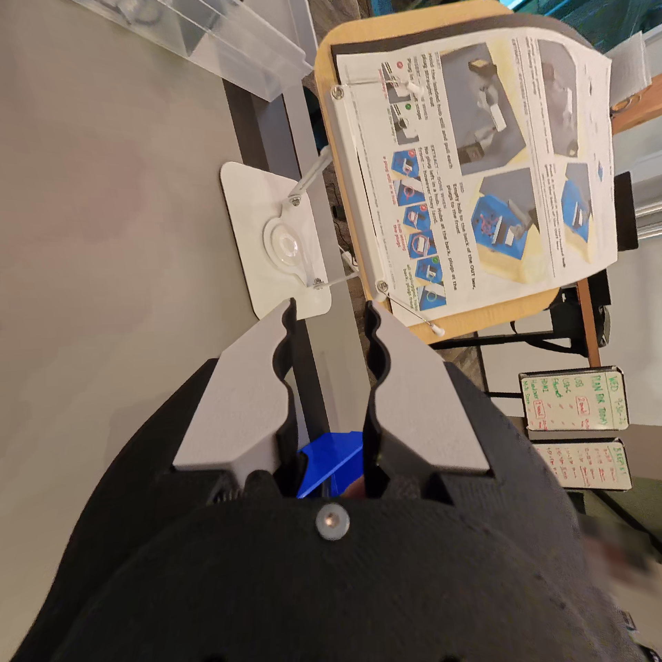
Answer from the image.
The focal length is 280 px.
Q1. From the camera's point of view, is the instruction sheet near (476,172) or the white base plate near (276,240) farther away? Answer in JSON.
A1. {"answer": "white base plate"}

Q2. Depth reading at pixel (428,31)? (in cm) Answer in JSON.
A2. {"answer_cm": 29}

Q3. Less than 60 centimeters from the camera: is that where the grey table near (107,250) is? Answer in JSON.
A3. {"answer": true}

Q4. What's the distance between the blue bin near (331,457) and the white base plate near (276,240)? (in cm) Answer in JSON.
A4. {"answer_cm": 31}

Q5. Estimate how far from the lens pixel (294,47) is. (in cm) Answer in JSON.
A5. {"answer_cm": 35}

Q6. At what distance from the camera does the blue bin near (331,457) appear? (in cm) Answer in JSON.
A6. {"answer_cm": 34}

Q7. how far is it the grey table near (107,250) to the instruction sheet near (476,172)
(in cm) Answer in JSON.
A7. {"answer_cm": 38}

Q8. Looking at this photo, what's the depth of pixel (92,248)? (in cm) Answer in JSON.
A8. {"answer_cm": 25}

